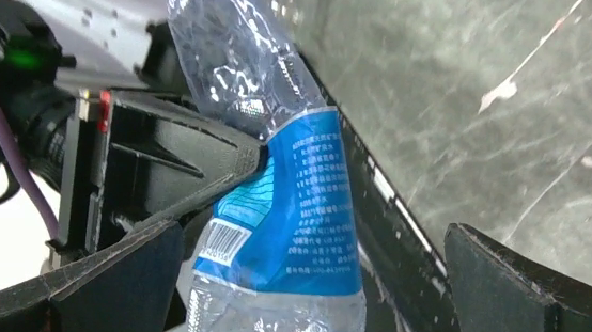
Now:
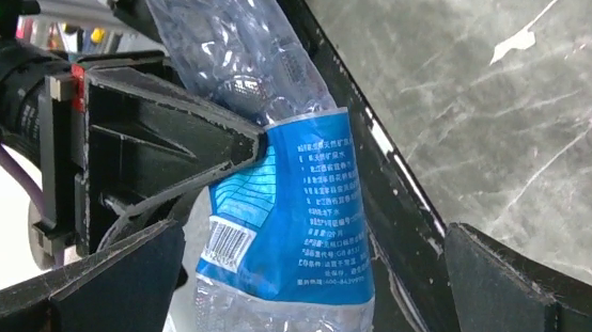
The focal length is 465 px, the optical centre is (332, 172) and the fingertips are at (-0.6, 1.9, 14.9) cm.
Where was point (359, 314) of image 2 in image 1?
[347, 310]
